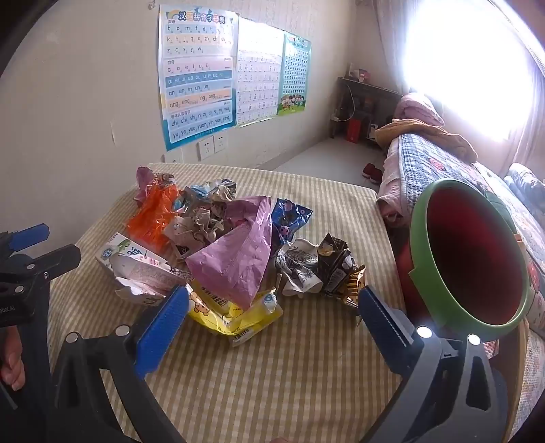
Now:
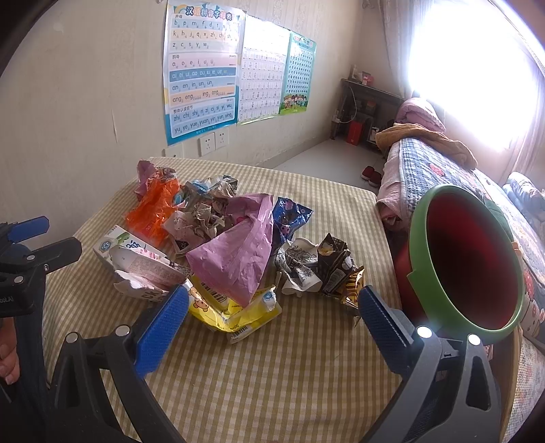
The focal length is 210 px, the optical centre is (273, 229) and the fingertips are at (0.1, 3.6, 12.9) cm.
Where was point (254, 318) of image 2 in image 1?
[255, 320]
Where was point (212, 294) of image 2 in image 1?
[213, 298]
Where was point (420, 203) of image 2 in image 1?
[420, 198]
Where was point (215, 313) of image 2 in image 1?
[216, 317]
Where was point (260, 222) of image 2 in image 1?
[258, 224]
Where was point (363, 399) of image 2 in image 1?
[367, 399]
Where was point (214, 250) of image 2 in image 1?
[213, 254]
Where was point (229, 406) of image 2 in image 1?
[232, 408]
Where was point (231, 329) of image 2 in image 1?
[232, 332]
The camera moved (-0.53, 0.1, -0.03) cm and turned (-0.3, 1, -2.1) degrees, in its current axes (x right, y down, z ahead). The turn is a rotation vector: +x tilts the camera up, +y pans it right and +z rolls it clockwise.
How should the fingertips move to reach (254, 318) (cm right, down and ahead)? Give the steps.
In image 1: (255, 320)
Lens distortion: small
Without the rotation = (255, 320) rotated by (0.3, -1, 2.1) degrees = (248, 318)
Parallax in x = 248 - 254 = -6 px, too small to triangulate
Estimated depth ≈ 17.8 cm
Right of the camera ≈ -1.7 cm
Down from the camera ≈ 8.0 cm
Offset = (right, down, depth) - fingertips = (-1.7, 8.0, 17.8) - (0.1, 3.6, 12.9) = (-1.8, 4.4, 4.9) cm
Would closing now pinch that exact spot? no
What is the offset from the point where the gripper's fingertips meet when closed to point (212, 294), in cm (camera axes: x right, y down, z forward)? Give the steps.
In image 1: (213, 298)
Lens distortion: small
Without the rotation = (213, 298) rotated by (0.3, -1, 2.1) degrees = (207, 295)
Parallax in x = 207 - 212 = -5 px, too small to triangulate
Estimated depth ≈ 19.4 cm
Right of the camera ≈ -6.0 cm
Down from the camera ≈ 6.3 cm
Offset = (right, down, depth) - fingertips = (-6.0, 6.3, 19.4) - (0.1, 3.6, 12.9) = (-6.1, 2.7, 6.5) cm
Would closing now pinch that exact spot? no
